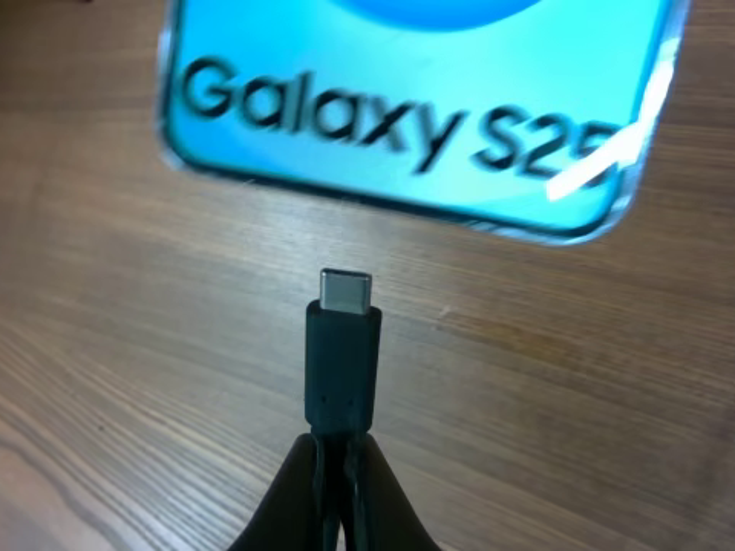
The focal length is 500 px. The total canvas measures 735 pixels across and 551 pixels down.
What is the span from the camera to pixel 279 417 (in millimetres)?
356

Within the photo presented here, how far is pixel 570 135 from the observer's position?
6.8 cm

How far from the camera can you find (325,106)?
0.227ft

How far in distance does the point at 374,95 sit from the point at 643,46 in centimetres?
3.5

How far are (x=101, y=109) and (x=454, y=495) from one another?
0.501 meters

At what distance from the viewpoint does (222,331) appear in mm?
389

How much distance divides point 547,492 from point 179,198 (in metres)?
0.366

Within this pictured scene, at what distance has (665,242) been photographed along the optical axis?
0.964 feet

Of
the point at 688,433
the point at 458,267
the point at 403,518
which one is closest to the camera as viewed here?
the point at 403,518

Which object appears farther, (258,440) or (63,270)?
(63,270)

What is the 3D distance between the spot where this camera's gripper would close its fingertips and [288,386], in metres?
0.272

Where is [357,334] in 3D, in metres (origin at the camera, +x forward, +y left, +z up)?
(0.088, 0.002, -0.010)

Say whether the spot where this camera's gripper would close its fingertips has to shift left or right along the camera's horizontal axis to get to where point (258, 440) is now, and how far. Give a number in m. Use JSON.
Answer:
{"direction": "left", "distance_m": 0.074}

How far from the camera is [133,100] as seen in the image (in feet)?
1.620

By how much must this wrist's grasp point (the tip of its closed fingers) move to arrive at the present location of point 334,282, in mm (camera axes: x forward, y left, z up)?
(-5, 0, 33)

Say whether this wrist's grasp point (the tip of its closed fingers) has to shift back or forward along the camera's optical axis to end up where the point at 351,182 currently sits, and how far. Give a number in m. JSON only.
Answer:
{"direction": "back", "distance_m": 0.025}

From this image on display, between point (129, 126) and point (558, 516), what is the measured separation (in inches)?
19.48

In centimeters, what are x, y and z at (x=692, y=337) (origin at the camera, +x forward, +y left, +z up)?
(27.9, -17.6, -3.4)

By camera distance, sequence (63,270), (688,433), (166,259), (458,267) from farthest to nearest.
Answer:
(63,270) → (166,259) → (458,267) → (688,433)

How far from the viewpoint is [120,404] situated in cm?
41.2

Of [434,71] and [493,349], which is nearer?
[434,71]

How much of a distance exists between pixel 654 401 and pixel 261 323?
10.24 inches

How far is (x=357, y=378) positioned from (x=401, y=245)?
0.267 metres

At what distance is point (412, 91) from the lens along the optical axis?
0.068 meters

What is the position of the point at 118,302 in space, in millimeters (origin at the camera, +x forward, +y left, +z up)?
(438, 227, -24)

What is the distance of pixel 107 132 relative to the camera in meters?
0.498

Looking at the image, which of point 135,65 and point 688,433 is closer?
point 688,433
